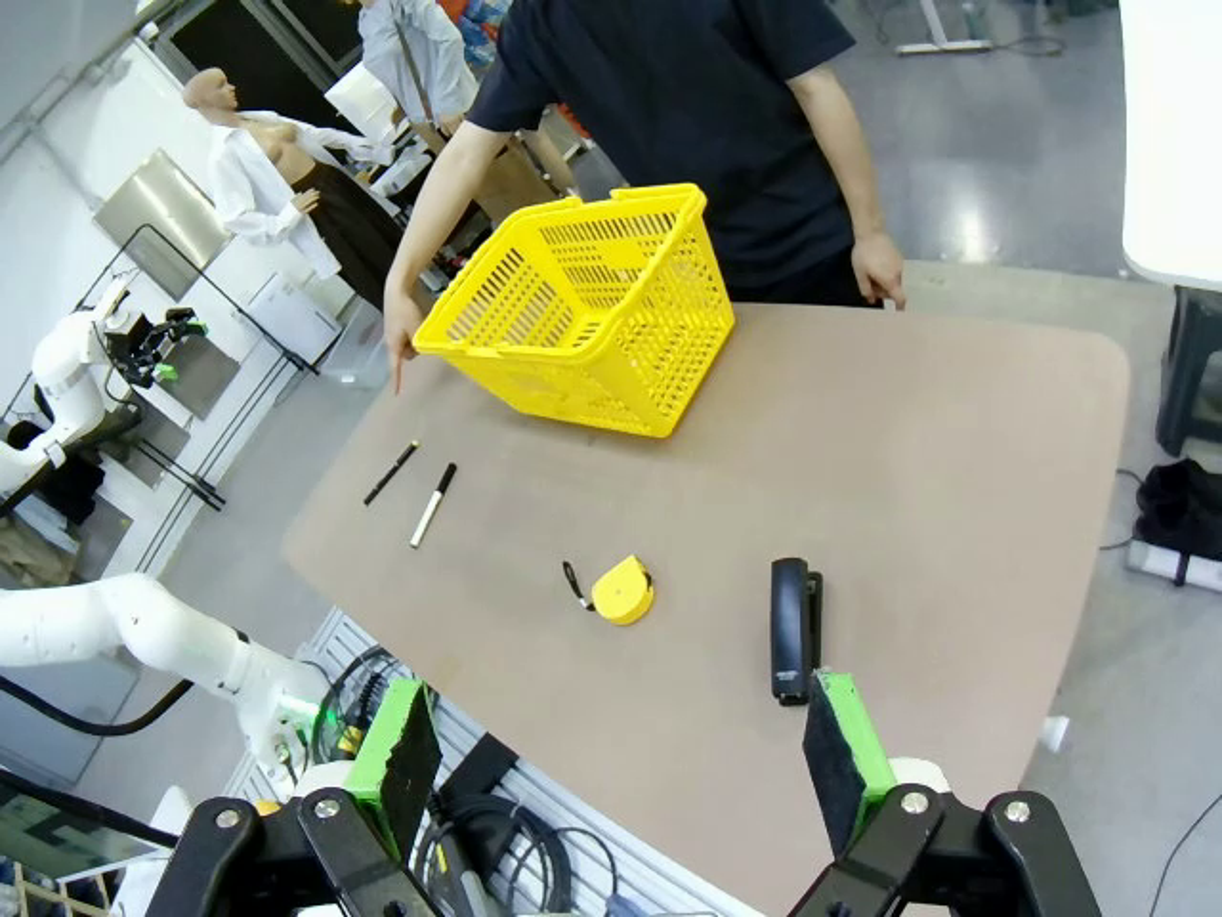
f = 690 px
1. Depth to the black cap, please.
Looking through the camera, the black cap is about 977 millimeters away.
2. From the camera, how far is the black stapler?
The depth of the black stapler is 526 millimeters.
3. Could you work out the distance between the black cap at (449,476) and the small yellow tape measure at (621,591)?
Between the black cap and the small yellow tape measure, the distance is 406 millimeters.
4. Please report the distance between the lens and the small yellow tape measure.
In camera coordinates, the small yellow tape measure has a depth of 671 millimeters.
